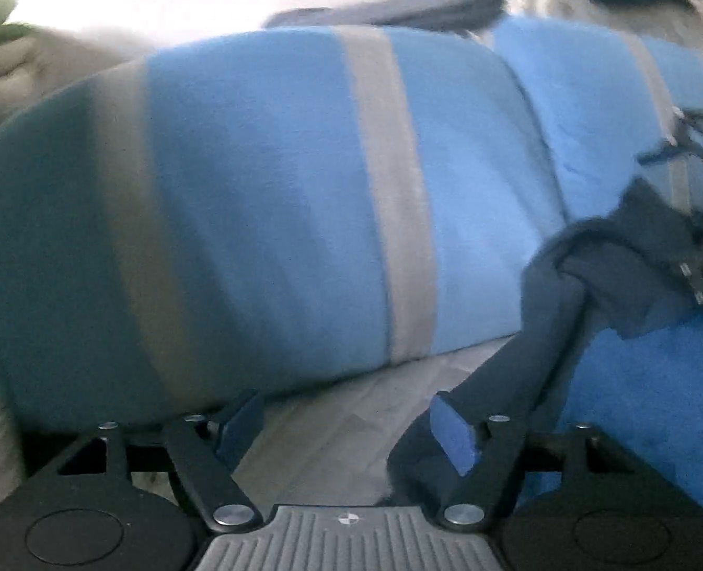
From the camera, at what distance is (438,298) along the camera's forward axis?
34.3 centimetres

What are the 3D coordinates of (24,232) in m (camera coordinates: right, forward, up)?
(-0.267, 0.233, 0.050)

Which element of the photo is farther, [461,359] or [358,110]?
[461,359]

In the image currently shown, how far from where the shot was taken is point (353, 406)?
32.4cm

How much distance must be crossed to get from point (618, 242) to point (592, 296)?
72mm

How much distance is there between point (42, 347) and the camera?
24.2 centimetres

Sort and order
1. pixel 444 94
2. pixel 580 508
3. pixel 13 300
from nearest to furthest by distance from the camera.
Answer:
pixel 580 508, pixel 13 300, pixel 444 94

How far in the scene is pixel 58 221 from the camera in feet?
0.79

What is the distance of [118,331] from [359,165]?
0.23 m

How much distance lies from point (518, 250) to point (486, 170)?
0.269 feet

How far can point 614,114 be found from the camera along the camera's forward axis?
13.60 inches

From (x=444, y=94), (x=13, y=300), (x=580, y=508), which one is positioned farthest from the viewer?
(x=444, y=94)

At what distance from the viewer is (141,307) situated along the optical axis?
267 millimetres

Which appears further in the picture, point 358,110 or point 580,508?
point 358,110

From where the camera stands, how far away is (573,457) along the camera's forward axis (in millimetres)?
73

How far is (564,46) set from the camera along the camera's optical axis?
13.37 inches

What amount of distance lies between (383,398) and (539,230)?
0.739ft

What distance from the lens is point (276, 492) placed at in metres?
0.25

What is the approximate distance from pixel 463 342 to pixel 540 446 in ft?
0.96

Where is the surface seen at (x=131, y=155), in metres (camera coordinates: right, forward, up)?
(-0.169, 0.255, 0.104)

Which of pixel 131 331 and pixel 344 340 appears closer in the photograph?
pixel 131 331

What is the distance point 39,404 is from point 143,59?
31.1 centimetres

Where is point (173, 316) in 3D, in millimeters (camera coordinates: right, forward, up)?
(-137, 277, -22)
